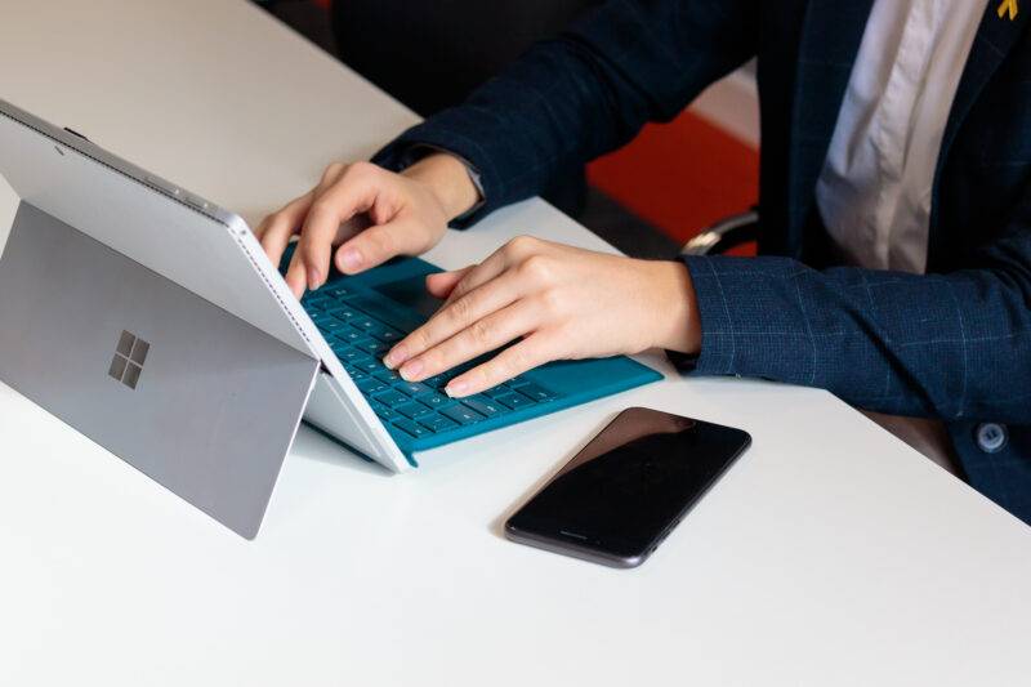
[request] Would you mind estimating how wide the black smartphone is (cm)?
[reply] 6.5 cm wide.
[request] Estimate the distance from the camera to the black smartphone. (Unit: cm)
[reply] It's roughly 107.7 cm from the lens.
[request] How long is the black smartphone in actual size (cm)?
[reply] Estimated 13.2 cm.
